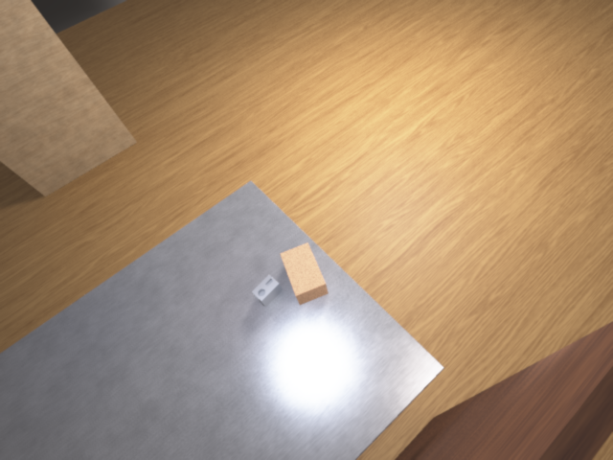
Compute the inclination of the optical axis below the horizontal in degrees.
56
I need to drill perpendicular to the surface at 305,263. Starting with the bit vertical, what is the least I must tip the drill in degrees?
0
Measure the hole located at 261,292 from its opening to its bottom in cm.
1.3
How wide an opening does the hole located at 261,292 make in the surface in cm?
2.1
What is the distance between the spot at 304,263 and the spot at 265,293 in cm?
13.0
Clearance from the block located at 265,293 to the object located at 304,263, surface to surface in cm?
3.0
